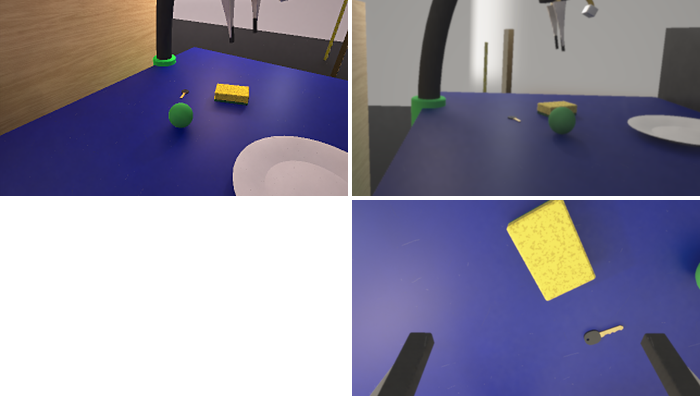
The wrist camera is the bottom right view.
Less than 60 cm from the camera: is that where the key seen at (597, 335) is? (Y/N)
Y
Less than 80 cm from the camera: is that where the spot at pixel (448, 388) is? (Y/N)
Y
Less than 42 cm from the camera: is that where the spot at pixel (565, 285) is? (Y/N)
Y
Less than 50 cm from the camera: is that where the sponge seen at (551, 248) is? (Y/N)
Y
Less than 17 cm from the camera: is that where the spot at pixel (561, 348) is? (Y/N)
N
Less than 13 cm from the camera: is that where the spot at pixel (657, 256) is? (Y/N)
N
